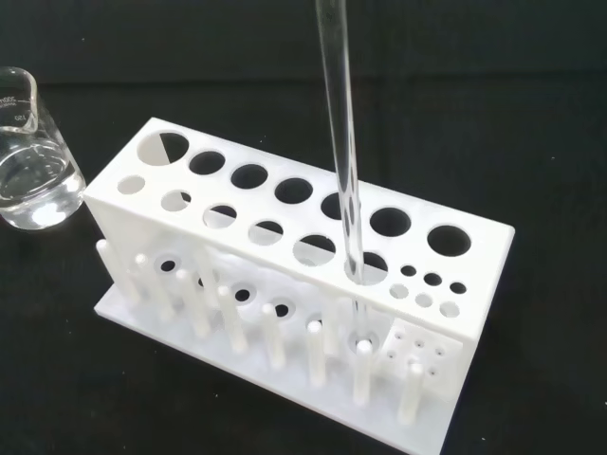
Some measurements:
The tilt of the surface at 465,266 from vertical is 88°.
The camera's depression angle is 52°.
